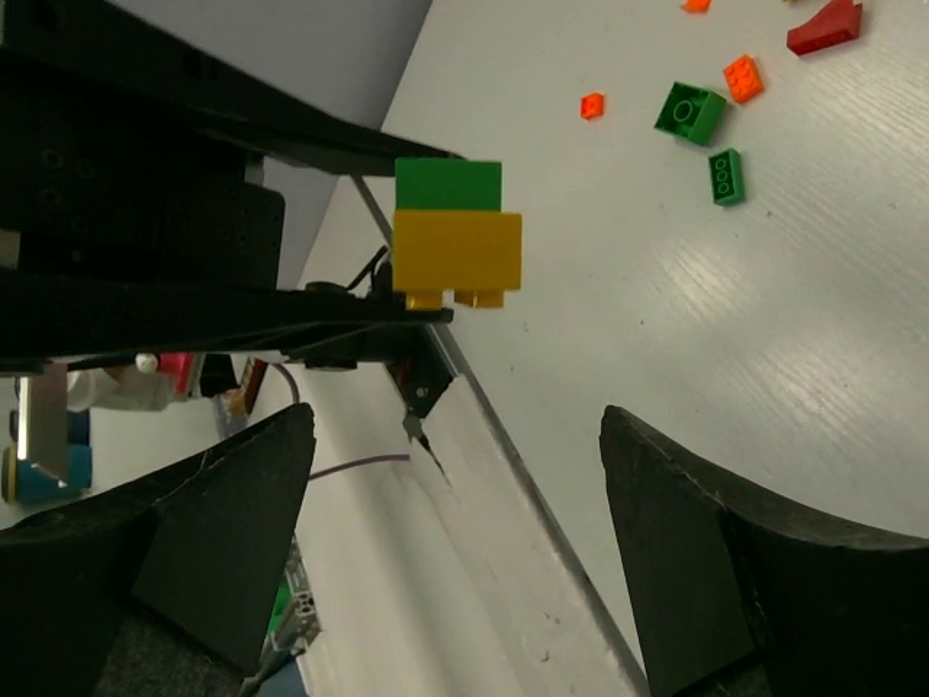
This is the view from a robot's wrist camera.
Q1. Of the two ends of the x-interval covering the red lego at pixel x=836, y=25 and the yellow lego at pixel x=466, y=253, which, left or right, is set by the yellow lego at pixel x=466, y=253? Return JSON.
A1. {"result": "left"}

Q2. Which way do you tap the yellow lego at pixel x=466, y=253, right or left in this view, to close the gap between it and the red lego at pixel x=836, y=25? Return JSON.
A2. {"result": "right"}

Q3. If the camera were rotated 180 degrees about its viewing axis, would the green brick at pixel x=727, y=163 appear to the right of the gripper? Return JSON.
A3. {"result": "no"}

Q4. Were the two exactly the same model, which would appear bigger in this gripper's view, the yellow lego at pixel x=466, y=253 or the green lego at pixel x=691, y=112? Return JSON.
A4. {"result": "the yellow lego"}

